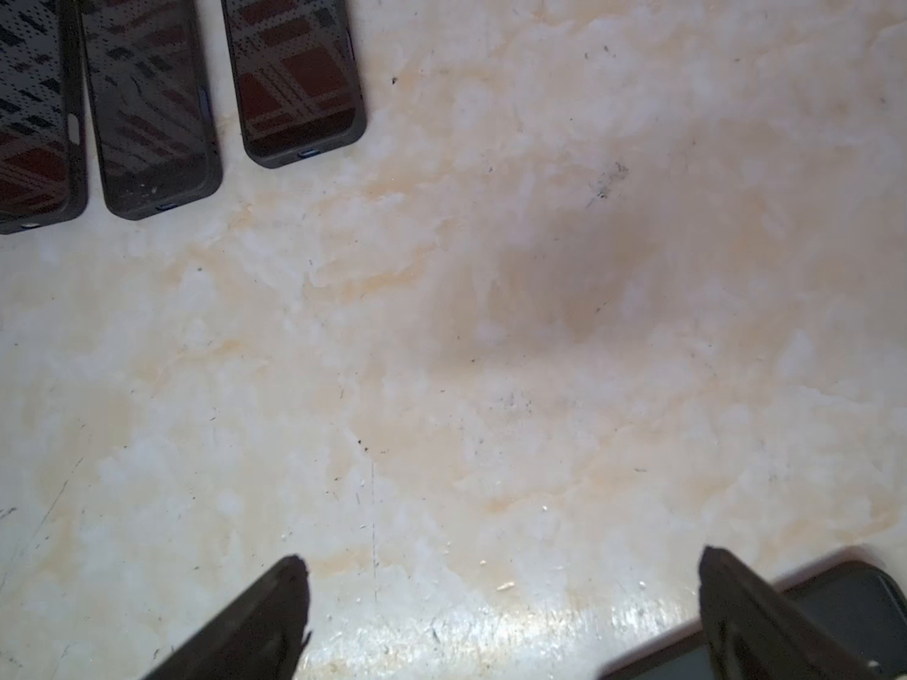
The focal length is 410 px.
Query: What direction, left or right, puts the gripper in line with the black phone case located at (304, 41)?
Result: Left!
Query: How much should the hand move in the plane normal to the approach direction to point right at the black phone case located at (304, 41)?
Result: The gripper should go 11.3 cm to the left and 13.4 cm up.
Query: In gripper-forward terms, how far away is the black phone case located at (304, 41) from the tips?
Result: I'd say 22.8 cm.
